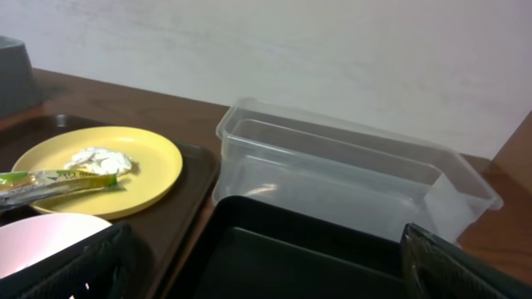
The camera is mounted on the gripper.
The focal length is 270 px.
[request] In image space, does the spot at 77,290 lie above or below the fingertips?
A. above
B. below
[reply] B
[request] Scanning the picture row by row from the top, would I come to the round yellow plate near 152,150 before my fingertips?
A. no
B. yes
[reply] B
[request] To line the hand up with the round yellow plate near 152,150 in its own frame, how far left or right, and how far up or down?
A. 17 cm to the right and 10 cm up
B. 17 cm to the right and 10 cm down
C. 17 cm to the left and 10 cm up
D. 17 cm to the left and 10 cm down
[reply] D
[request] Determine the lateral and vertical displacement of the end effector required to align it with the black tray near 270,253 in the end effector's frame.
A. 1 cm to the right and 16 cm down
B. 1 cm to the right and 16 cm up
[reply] A
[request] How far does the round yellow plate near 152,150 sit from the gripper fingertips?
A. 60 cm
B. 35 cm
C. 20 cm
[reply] B
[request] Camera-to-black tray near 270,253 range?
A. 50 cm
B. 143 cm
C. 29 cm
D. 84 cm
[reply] C
